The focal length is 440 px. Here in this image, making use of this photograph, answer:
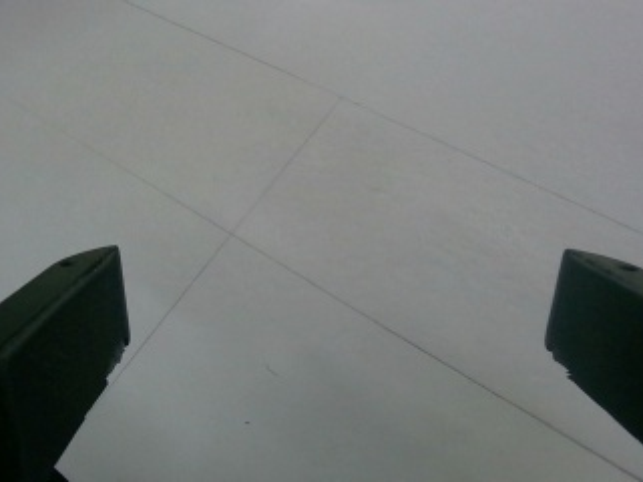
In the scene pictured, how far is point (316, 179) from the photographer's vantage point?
0.667 feet

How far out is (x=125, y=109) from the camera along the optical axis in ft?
0.727

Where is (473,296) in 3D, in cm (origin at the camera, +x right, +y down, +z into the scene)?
(6.1, 2.2, 17.9)

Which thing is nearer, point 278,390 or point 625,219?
point 278,390

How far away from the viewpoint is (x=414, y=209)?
0.645ft

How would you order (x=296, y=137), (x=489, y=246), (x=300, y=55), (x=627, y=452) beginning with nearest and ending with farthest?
(x=627, y=452) < (x=489, y=246) < (x=296, y=137) < (x=300, y=55)

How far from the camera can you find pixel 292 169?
20.6 cm

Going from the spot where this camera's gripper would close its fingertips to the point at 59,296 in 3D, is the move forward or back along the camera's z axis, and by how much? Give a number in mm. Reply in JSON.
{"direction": "back", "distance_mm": 46}

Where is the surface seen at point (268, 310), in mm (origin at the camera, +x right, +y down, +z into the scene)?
(-22, 28, 177)

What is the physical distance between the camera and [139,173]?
0.671ft

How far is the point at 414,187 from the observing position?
0.201m

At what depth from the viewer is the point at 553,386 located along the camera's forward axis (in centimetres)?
16.5

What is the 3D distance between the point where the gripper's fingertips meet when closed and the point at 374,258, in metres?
0.077

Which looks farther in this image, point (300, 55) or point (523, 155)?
point (300, 55)

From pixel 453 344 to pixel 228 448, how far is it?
0.093m

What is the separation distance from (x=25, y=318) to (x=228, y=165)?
0.505 ft

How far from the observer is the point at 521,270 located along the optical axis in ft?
0.604

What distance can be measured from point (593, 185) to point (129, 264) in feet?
0.684

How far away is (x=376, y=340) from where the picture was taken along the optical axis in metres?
0.172

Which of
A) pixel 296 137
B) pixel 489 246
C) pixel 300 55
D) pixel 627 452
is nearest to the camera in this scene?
pixel 627 452

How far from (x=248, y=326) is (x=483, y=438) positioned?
9.5 centimetres

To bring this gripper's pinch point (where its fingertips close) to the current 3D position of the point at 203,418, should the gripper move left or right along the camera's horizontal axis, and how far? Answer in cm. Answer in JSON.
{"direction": "left", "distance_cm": 4.6}

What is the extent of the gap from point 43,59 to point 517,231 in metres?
0.267

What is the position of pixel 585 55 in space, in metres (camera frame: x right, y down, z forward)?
(0.138, -0.097, 0.236)

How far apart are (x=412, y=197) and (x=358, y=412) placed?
0.311ft

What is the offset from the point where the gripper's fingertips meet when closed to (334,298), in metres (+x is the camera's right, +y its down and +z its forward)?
(0.003, 0.015, 0.066)

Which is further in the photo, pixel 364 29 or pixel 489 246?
pixel 364 29
